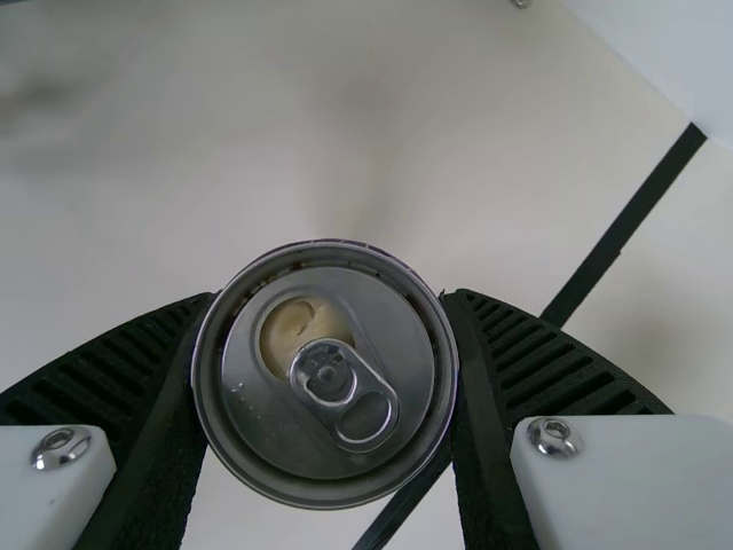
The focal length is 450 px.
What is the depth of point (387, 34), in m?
0.322
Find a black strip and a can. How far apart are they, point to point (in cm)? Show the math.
Black strip: at (616, 235), depth ≈ 33.7 cm
Can: at (324, 372), depth ≈ 9.1 cm
Difference in the image plane ≈ 20.3 cm
Depth difference = 33.7 − 9.1 = 24.6 cm
Distance = √(difference in the image plane² + depth difference²) = √(20.3² + 24.6²) = 31.9 cm
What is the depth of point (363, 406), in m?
0.091
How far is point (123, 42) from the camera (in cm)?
30.6
